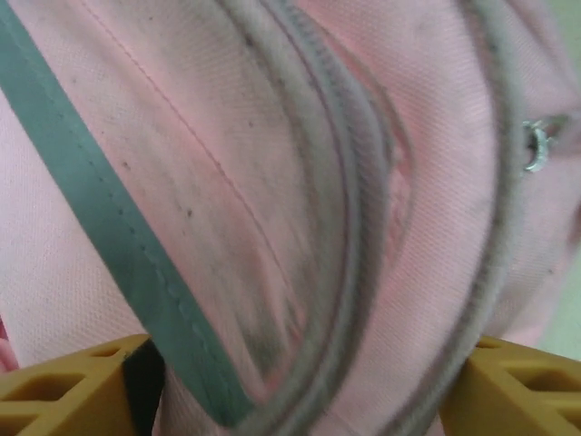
- Need depth of the spot at pixel <448, 347> from the camera. Measure in cm. Answer in a sentence.
- Along the camera's viewing axis, the spot at pixel <448, 347> is 7.3 centimetres out.
- Calculate the distance from the spot at pixel <105, 365> to the spot at pixel <424, 358>. Measure in cm. Answer in a sentence.
- Measured in 3D, the distance from the spot at pixel <105, 365> to the spot at pixel <424, 358> is 6.6 centimetres.
- Quick one: depth of the spot at pixel <477, 412> in cm? Answer in a sentence.
- The spot at pixel <477, 412> lies at roughly 6.8 centimetres from the camera.
- Could you work out the distance between the spot at pixel <477, 412> and the spot at pixel <457, 255> in cm? Answer in a sentence.
- distance from the spot at pixel <477, 412> to the spot at pixel <457, 255> is roughly 3.0 centimetres
- I want to know how far the spot at pixel <448, 347> is from the spot at pixel <151, 419>. Measure in cm. Answer in a sentence.
- The straight-line distance between the spot at pixel <448, 347> and the spot at pixel <151, 419> is 7.2 centimetres.
- the depth at the spot at pixel <151, 419> in cm? Answer in a sentence.
- The scene depth at the spot at pixel <151, 419> is 8.6 centimetres.
- Estimate the camera's range to the spot at pixel <424, 358>. Measure in cm. Answer in a sentence.
- The image puts the spot at pixel <424, 358> at a depth of 7.2 centimetres.
